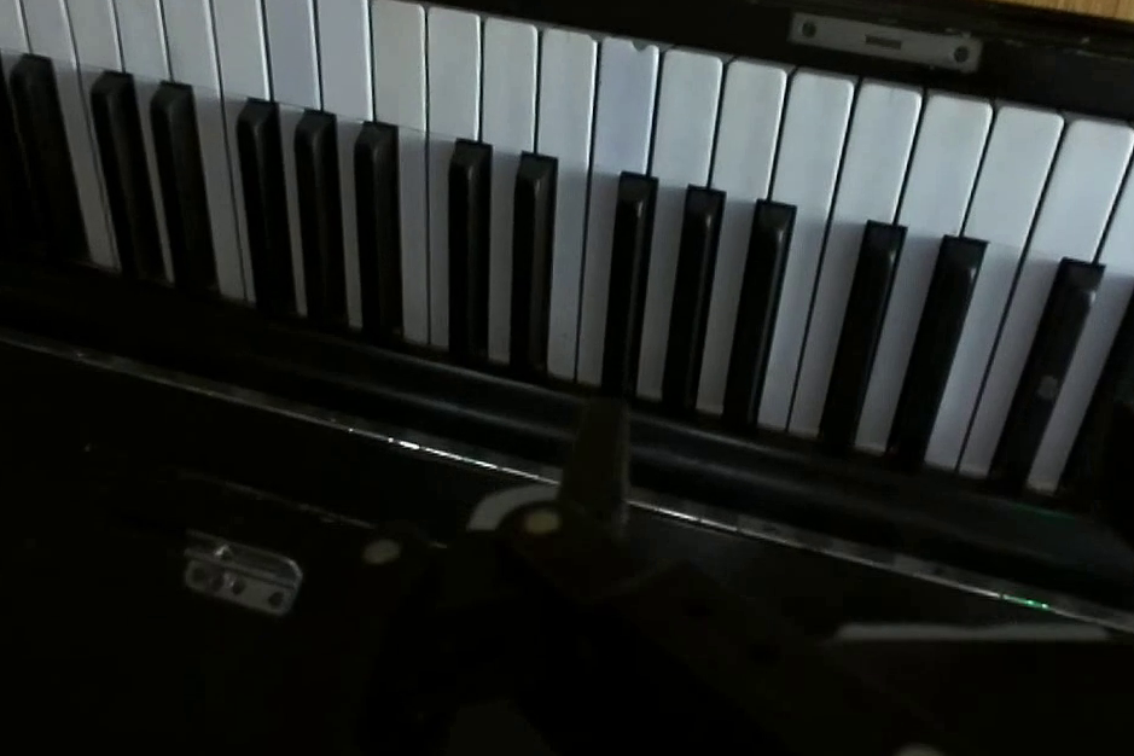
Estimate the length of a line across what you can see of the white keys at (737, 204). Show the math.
Physical size ≈ 14.3 cm
Opposite edges: (708, 412), (758, 61)
Apparent size = √((758 − 708)² + (412 − 61)²) = 355 px
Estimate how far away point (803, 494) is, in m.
0.354
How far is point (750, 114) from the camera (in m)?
0.320
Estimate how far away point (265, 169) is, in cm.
37.2
